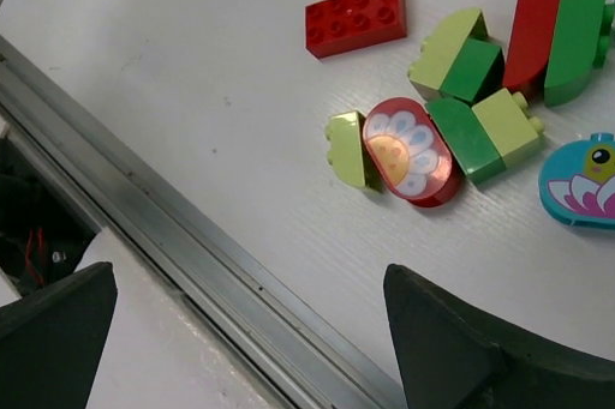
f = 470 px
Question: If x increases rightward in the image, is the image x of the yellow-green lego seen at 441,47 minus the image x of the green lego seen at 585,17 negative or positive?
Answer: negative

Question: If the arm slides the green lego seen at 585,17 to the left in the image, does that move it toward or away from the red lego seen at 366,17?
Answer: toward

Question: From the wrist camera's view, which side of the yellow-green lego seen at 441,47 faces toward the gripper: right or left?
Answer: left

